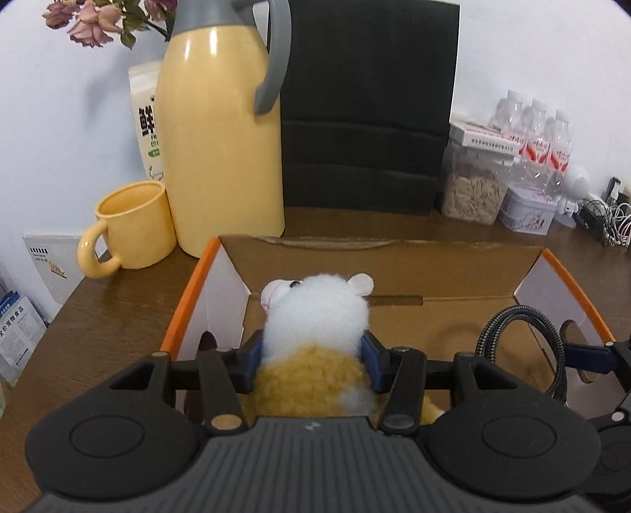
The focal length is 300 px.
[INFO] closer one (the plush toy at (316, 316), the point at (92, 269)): The plush toy at (316, 316)
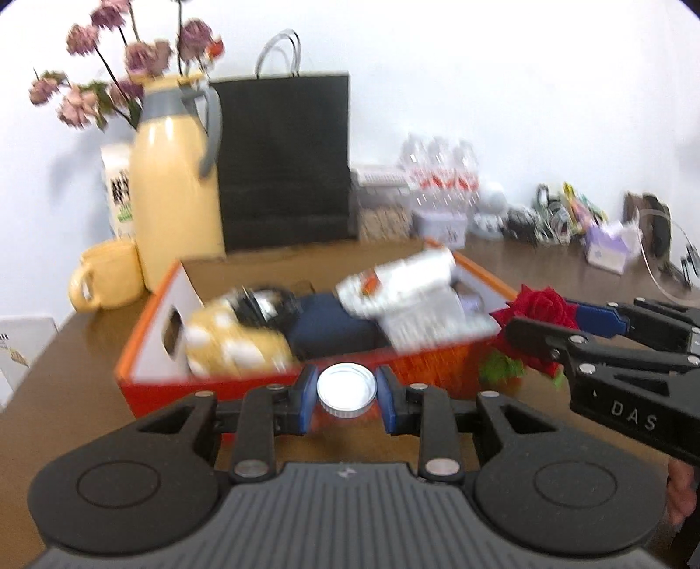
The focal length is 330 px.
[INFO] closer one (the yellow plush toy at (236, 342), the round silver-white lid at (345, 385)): The round silver-white lid
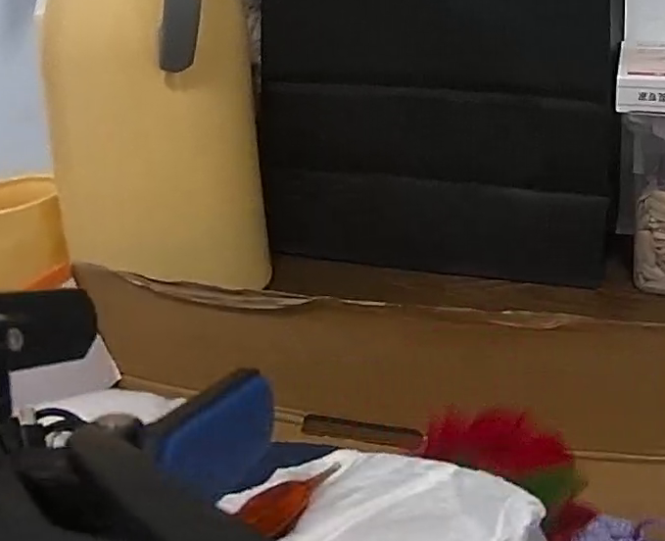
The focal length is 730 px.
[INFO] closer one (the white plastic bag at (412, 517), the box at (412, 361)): The white plastic bag
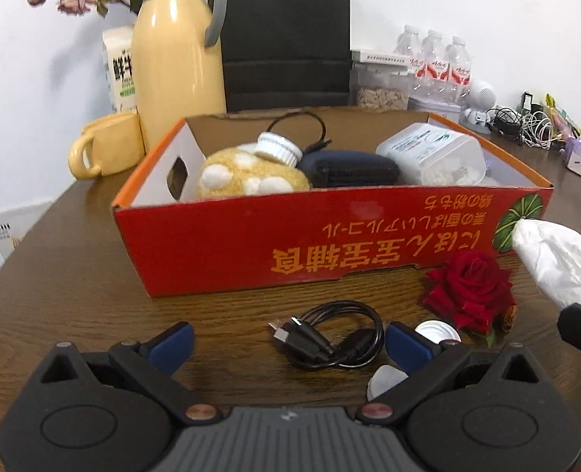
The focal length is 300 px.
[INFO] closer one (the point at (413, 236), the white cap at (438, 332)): The white cap at (438, 332)
